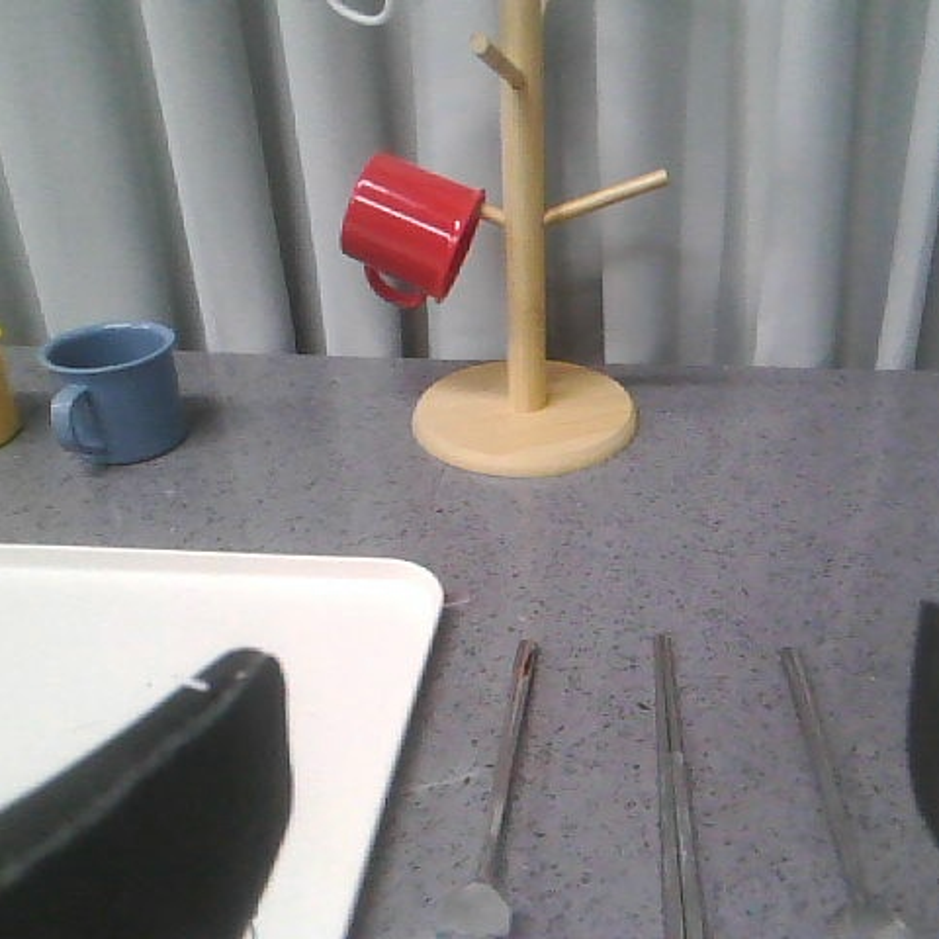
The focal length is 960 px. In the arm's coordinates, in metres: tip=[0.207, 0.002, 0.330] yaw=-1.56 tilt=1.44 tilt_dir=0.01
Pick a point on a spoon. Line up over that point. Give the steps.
Spoon: at (472, 910)
Where the gripper would land: below the image
Error right in the image ≈ -0.055 m
Error up in the image ≈ 0.135 m
Image right, in the arm's axes = (cos(yaw), sin(yaw)) = (cos(-1.56), sin(-1.56)) = (0.011, -1.000)
Image up, in the arm's axes = (-sin(yaw), cos(yaw)) = (1.000, 0.011)
Move = error right · image right + error up · image up = -0.055 · (0.011, -1.000) + 0.135 · (1.000, 0.011) = (0.134, 0.056) m
New position = tip + move = (0.207, 0.002) + (0.134, 0.056) = (0.341, 0.058) m
Distance to move = √(0.134² + 0.056²) = 0.145 m
Lined up before moving (within 0.02 m)? 0.145 ≥ 0.02, so no
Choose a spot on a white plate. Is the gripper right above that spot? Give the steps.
White plate: at (81, 634)
Where the gripper would land: below the image
Error right in the image ≈ -0.251 m
Error up in the image ≈ 0.273 m
Image right, in the arm's axes = (cos(yaw), sin(yaw)) = (cos(-1.56), sin(-1.56)) = (0.011, -1.000)
Image up, in the arm's axes = (-sin(yaw), cos(yaw)) = (1.000, 0.011)
Move = error right · image right + error up · image up = -0.251 · (0.011, -1.000) + 0.273 · (1.000, 0.011) = (0.270, 0.254) m
New position = tip + move = (0.207, 0.002) + (0.270, 0.254) = (0.477, 0.256) m
Distance to move = √(0.270² + 0.254²) = 0.371 m
Lined up (within 0.02 m)? 0.371 ≥ 0.02, so no
